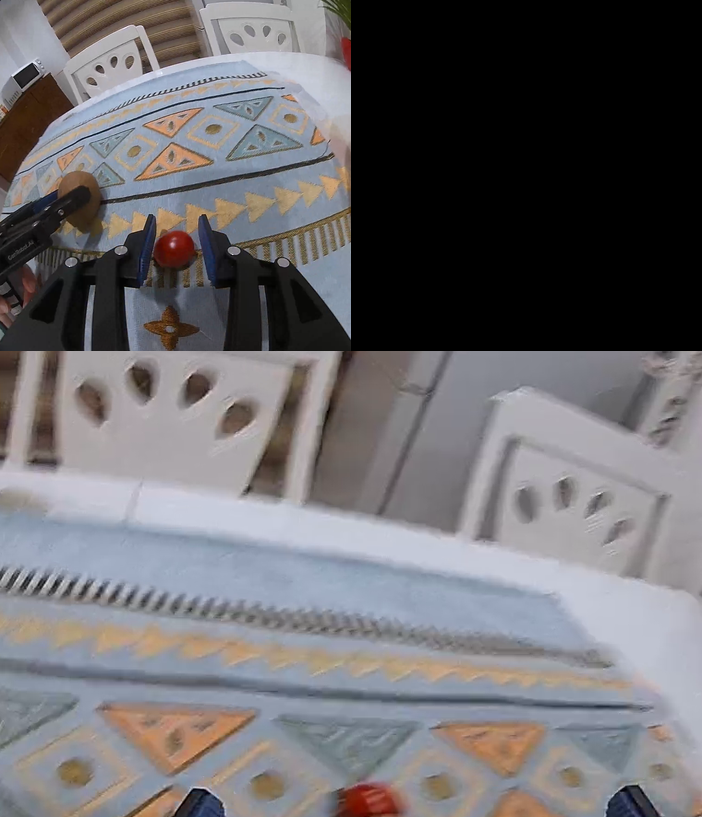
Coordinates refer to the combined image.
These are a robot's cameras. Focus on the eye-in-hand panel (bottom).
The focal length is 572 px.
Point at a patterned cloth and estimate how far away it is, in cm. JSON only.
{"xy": [61, 646], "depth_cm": 28.6}
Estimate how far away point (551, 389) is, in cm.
111.3
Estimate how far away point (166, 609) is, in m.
0.346
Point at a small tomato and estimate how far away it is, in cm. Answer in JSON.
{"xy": [368, 802], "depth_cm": 27.5}
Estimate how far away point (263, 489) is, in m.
1.734
